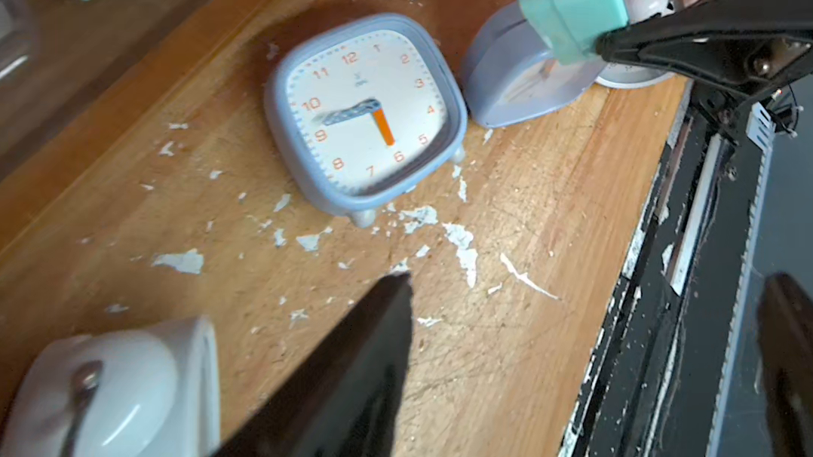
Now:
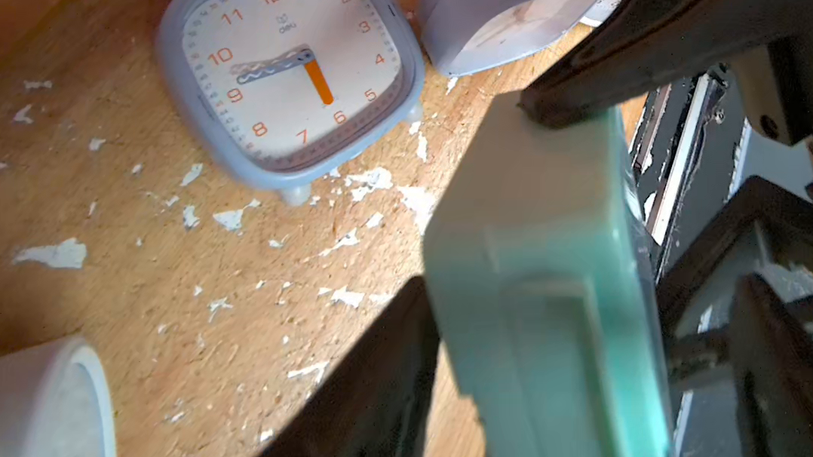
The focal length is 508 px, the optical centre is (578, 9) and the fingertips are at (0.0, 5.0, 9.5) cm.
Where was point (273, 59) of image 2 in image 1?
[349, 107]
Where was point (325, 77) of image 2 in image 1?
[388, 123]
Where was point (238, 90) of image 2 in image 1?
[323, 131]
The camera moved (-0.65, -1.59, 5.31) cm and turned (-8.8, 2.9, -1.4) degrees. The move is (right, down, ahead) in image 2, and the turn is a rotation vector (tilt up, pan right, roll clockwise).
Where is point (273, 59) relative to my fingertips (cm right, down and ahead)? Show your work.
Match in image 1: (349, 107)
Lens distortion: small
Corrected for the turn = (349, 107) rotated by (8.8, -2.9, 1.4) degrees = (320, 23)
Disparity in x = 320 - 273 = 47 px
Pixels from centre = 320 - 578 = -258 px
Depth = (focal length · move right - pixels from centre · move ahead) / disparity = (508 · (-0.65) - (-258) · 5.31) / 47 = (-330.2 - (-1369.98)) / 47 = 1039.78 / 47 = 22.1 cm
Right of the camera ≈ -13.3 cm
Down from the camera ≈ 2.0 cm
From the fingertips = (right, down, depth) - fingertips = (-13.3, 2.0, 22.1) - (0.0, 5.0, 9.5) = (-13.3, -3.0, 12.6) cm
Between the fingers? no
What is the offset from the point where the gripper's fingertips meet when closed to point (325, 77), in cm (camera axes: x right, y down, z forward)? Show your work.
Match in image 1: (388, 123)
Lens distortion: small, but non-square pixels can throw off triangulation
Estimated depth ≈ 23.1 cm
Right of the camera ≈ -11.6 cm
Down from the camera ≈ 2.9 cm
From the fingertips = (right, down, depth) - fingertips = (-11.6, 2.9, 23.1) - (0.0, 5.0, 9.5) = (-11.6, -2.1, 13.6) cm
Between the fingers? no
